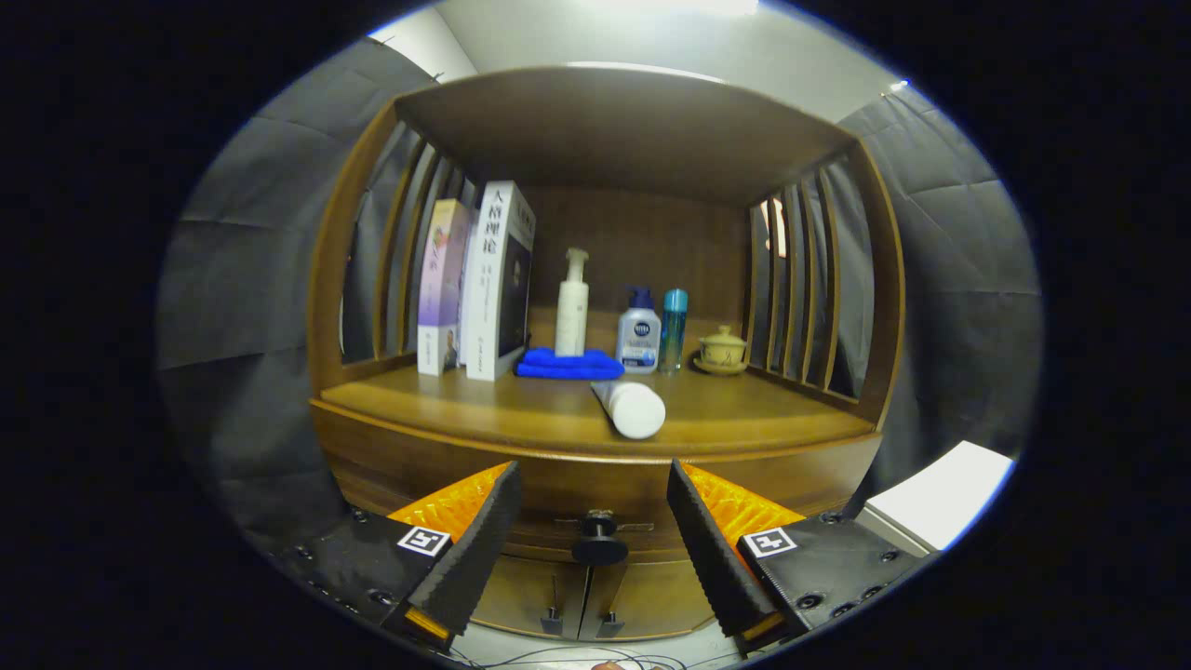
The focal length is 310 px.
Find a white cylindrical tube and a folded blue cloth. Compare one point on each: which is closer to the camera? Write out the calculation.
White cylindrical tube: at (630, 408), depth: about 20.3 cm
Folded blue cloth: at (568, 365), depth: about 36.9 cm
Comparison: 20.3 < 36.9
Closer to the camera: white cylindrical tube
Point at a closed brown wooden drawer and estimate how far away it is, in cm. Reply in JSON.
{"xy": [595, 489], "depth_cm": 18.1}
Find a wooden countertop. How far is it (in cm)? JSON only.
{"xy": [484, 409], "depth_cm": 23.4}
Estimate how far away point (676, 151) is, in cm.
33.7
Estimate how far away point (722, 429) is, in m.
0.226
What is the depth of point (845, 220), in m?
0.820
